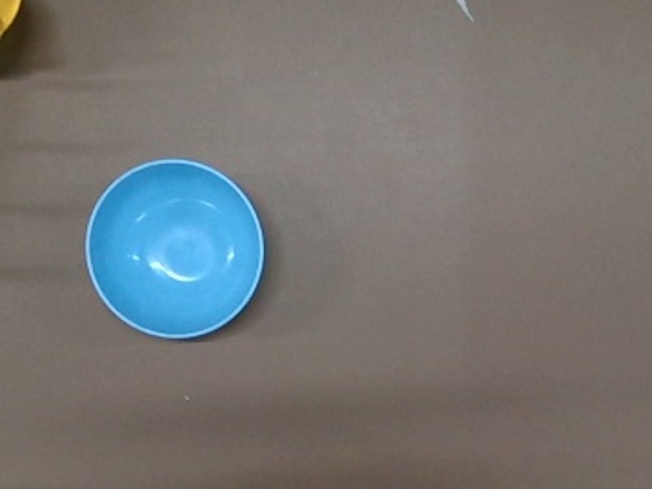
- Is the blue bowl seen at column 175, row 240 narrow enough for the fingers, given they open to 2.4 in? Return a boolean.
= False
- Which lateral direction should the blue bowl seen at column 175, row 240 be displaced in so that it is horizontally centred in the frame, the camera remaining stationary?
= right
